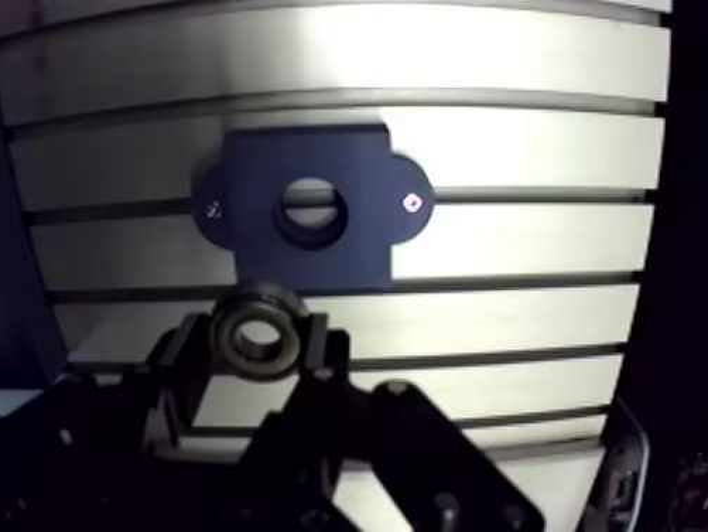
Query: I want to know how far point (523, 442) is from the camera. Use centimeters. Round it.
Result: 34 cm.
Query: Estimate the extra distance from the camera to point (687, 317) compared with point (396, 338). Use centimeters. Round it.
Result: 113 cm.
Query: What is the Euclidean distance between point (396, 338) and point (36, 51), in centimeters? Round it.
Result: 25 cm.
